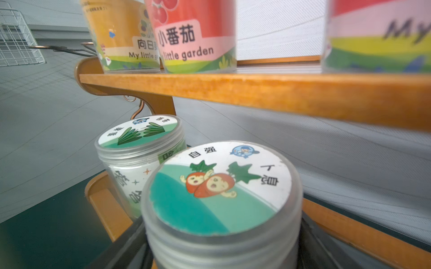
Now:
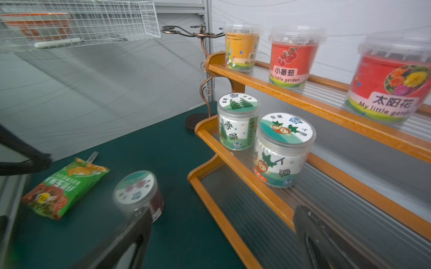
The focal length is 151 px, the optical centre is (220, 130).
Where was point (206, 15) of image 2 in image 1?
hidden
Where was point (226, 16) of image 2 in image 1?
hidden
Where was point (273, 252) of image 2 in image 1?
out of view
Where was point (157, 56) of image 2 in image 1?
[68, 93]
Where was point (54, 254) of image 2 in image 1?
out of view
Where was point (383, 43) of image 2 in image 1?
out of view
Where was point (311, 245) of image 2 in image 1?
on the gripper
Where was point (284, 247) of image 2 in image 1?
out of view
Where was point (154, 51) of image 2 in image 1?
[61, 88]
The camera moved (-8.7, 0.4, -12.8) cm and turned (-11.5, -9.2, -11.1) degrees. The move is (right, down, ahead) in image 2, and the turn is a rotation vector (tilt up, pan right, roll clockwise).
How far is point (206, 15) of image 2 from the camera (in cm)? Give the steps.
Same point in image 1: hidden, so can't triangulate
Depth ≈ 64.7 cm
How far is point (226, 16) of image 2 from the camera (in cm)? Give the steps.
Same point in image 1: hidden, so can't triangulate
Depth ≈ 61.5 cm
